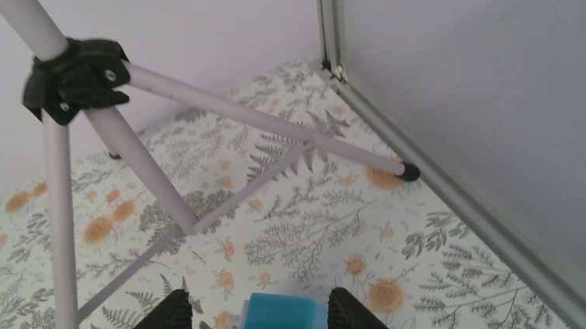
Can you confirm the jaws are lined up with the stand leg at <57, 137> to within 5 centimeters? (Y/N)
N

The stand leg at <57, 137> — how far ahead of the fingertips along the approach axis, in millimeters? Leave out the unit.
109

